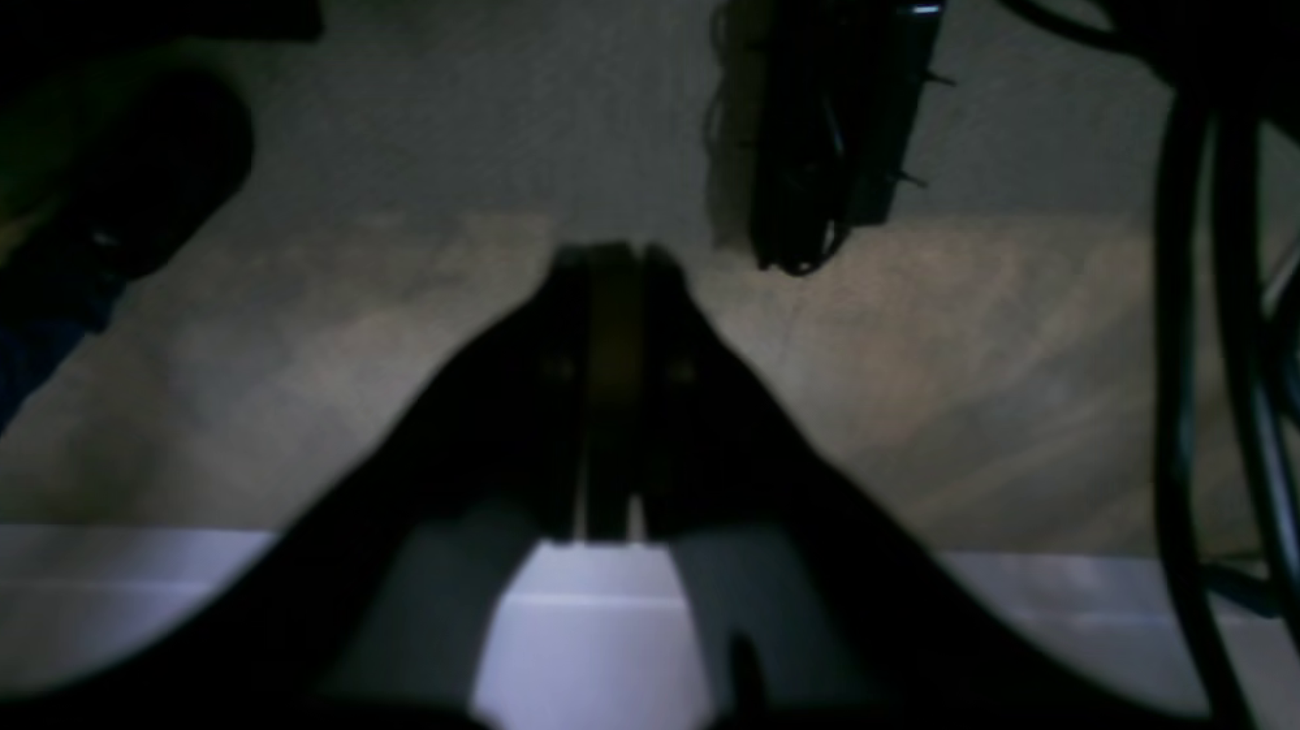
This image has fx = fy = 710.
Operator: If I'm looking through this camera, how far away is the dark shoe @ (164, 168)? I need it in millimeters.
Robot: 687 millimeters.
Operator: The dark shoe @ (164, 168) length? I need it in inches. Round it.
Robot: 8 inches.
